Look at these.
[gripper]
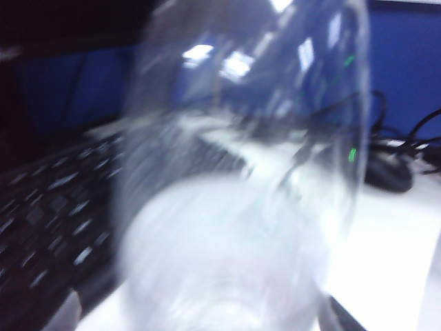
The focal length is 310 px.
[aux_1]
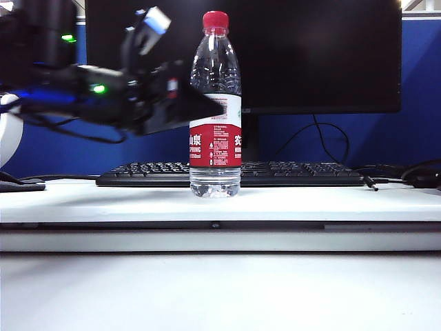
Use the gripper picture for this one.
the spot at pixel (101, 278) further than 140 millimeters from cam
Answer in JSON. {"result": true}
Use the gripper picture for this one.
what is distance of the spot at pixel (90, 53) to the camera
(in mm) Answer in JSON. {"result_mm": 460}
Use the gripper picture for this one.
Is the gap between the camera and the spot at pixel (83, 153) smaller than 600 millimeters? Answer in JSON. {"result": true}
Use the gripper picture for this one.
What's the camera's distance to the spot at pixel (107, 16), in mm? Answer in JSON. {"result_mm": 292}
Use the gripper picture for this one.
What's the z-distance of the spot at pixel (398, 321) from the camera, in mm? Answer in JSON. {"result_mm": 199}
